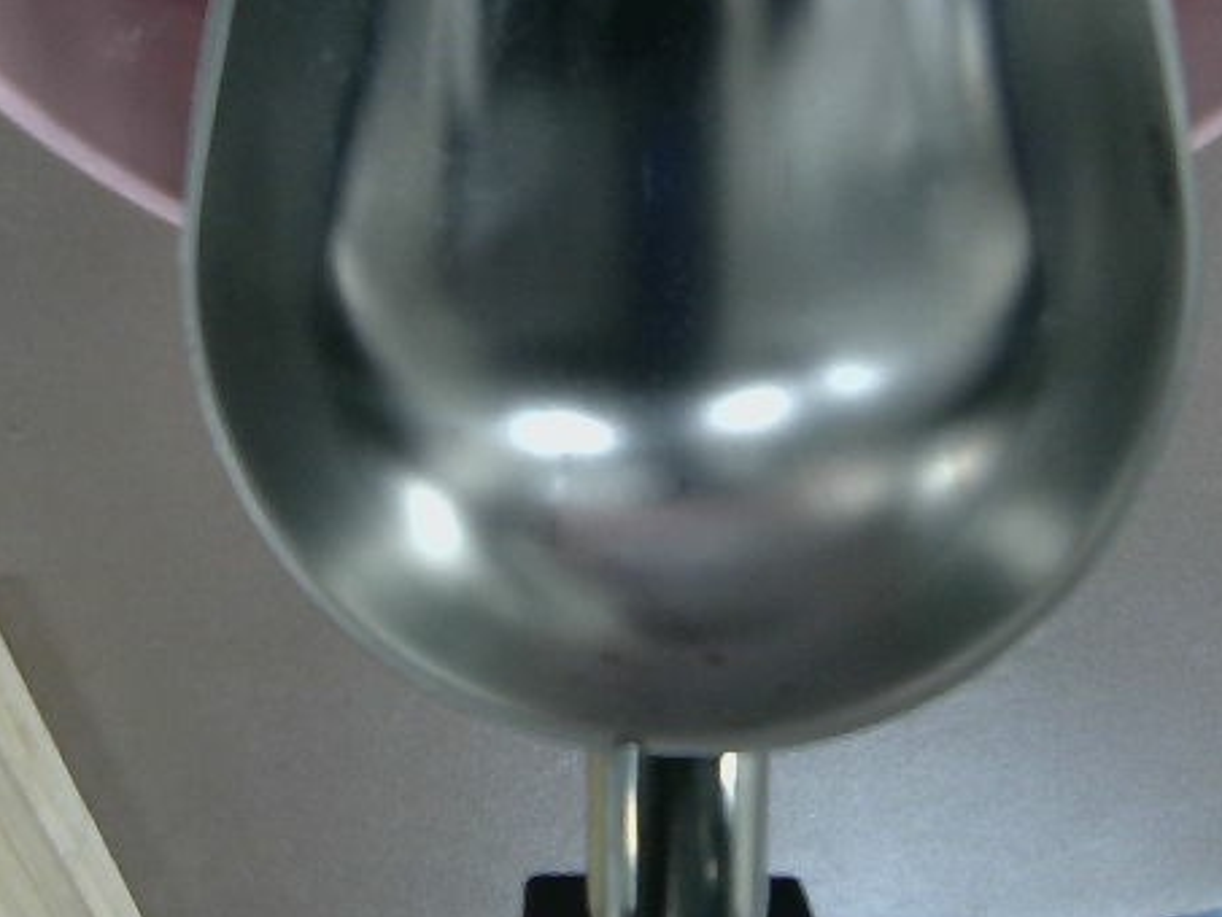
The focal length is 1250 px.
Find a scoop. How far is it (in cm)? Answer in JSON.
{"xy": [691, 222], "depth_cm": 13.4}
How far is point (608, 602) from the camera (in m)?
0.125
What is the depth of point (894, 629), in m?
0.127
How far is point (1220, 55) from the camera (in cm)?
15.3
